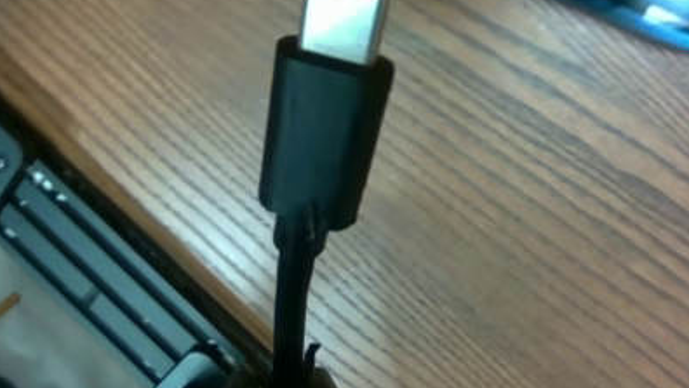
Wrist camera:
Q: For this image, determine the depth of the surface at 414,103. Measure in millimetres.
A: About 261mm from the camera.
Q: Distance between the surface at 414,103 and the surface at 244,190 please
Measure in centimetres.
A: I get 9.5cm.
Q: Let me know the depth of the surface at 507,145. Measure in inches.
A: The camera is 10.2in from the surface at 507,145.
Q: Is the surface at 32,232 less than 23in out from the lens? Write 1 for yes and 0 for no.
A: 1
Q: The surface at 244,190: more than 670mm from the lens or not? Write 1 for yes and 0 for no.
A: 0
